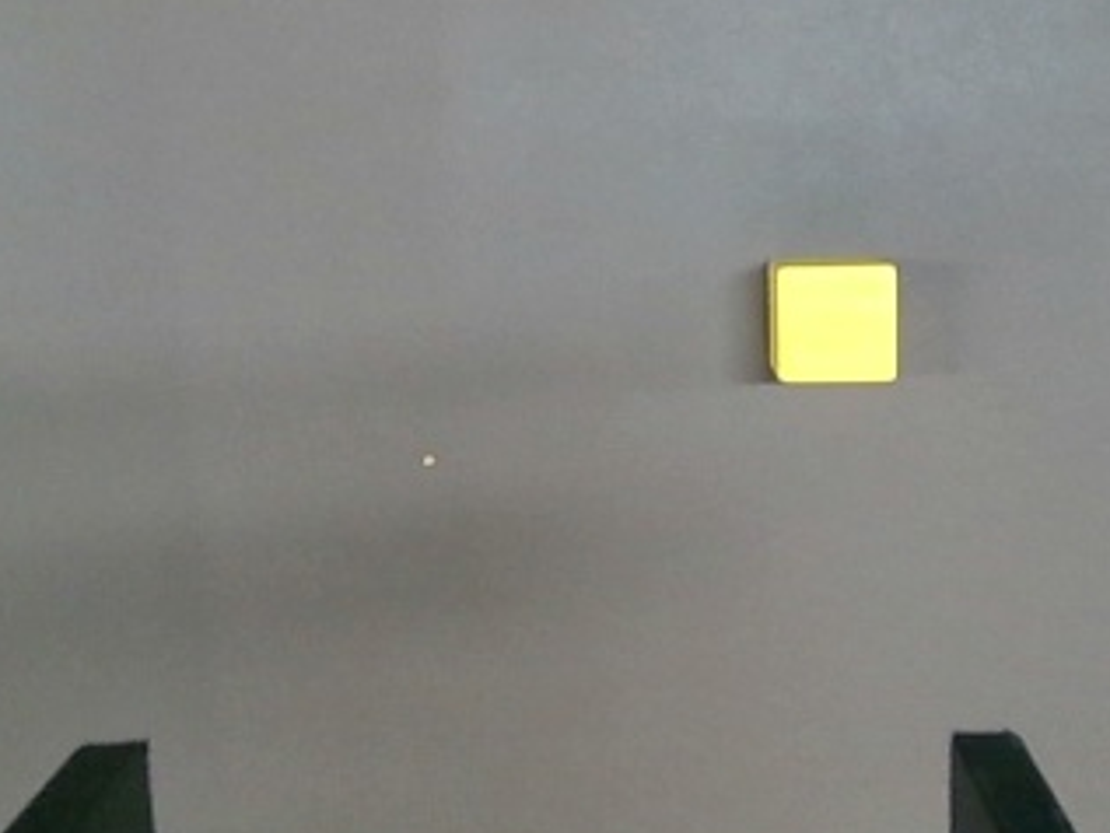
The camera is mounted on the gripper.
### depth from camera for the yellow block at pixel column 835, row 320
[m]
0.562 m.

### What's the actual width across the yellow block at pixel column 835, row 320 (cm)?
Somewhere near 5.5 cm.

